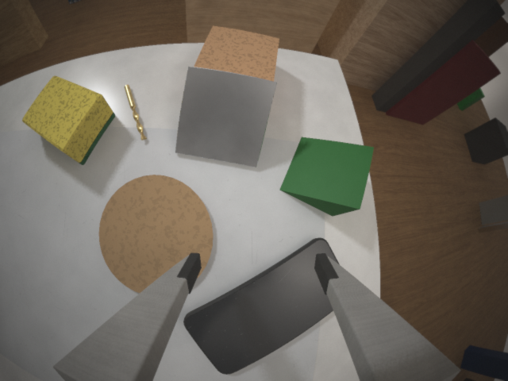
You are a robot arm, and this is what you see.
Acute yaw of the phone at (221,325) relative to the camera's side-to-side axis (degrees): 30
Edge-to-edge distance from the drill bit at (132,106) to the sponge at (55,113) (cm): 2
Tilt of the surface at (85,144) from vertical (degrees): 1
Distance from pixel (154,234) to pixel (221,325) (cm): 9
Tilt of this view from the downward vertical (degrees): 17
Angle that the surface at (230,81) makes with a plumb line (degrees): 52
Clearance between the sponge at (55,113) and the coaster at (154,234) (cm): 5
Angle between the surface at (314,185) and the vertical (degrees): 52
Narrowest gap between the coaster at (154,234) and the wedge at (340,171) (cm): 7
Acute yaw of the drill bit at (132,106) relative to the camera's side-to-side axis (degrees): 61
